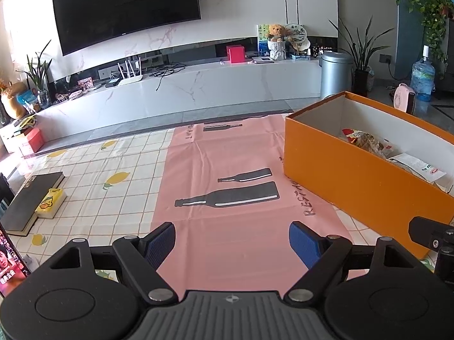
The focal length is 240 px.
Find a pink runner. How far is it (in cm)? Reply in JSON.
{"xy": [231, 179], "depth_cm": 43.5}
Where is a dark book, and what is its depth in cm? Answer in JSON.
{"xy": [31, 202], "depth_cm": 40.6}
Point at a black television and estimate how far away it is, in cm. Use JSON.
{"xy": [125, 7], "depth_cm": 135.6}
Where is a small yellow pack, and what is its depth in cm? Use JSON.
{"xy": [49, 208], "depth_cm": 37.9}
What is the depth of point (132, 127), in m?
1.667
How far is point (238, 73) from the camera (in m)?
1.658
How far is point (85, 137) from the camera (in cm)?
165.0
